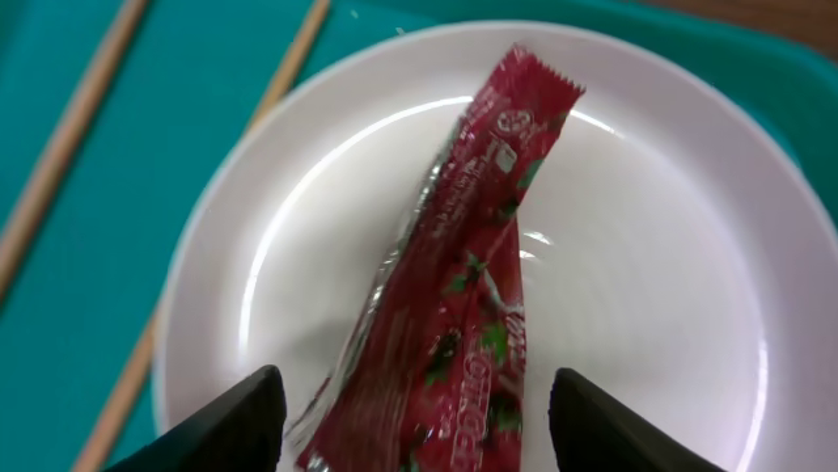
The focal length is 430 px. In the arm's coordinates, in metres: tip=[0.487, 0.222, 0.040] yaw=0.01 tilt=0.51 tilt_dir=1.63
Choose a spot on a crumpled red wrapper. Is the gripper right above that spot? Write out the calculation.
Crumpled red wrapper: at (457, 289)
Spot straight below the gripper: (417, 367)
Gap right in the picture ≈ 0.011 m
Gap up in the picture ≈ 0.022 m
Picture right, in the arm's axes = (cos(yaw), sin(yaw)) = (cos(0.01), sin(0.01)) = (1.000, 0.010)
Picture up, in the arm's axes = (-sin(yaw), cos(yaw)) = (-0.010, 1.000)
Move = gap right × picture right + gap up × picture up = 0.011 × (1.000, 0.010) + 0.022 × (-0.010, 1.000) = (0.011, 0.022) m
New position = tip + move = (0.487, 0.222) + (0.011, 0.022) = (0.498, 0.244) m
Distance to move = √(0.011² + 0.022²) = 0.025 m
Lined up (within 0.02 m)? 0.025 ≥ 0.02, so no
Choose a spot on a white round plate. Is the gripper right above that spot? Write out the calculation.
White round plate: at (655, 302)
Spot straight below the gripper: (417, 367)
Gap right in the picture ≈ 0.068 m
Gap up in the picture ≈ 0.018 m
Picture right, in the arm's axes = (cos(yaw), sin(yaw)) = (cos(0.01), sin(0.01)) = (1.000, 0.010)
Picture up, in the arm's axes = (-sin(yaw), cos(yaw)) = (-0.010, 1.000)
Move = gap right × picture right + gap up × picture up = 0.068 × (1.000, 0.010) + 0.018 × (-0.010, 1.000) = (0.068, 0.019) m
New position = tip + move = (0.487, 0.222) + (0.068, 0.019) = (0.555, 0.241) m
Distance to move = √(0.068² + 0.019²) = 0.071 m
Lined up (within 0.02 m)? 0.071 ≥ 0.02, so no
